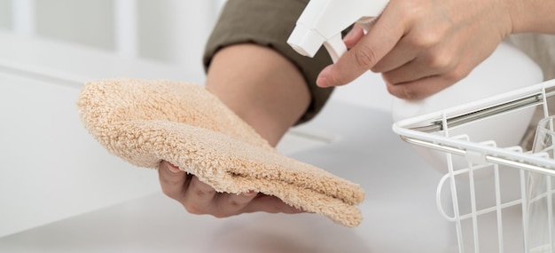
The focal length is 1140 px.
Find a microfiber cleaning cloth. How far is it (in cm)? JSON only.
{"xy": [207, 143], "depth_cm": 69.7}
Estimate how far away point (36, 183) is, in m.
0.876
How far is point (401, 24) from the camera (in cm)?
74.1
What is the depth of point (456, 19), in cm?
76.9
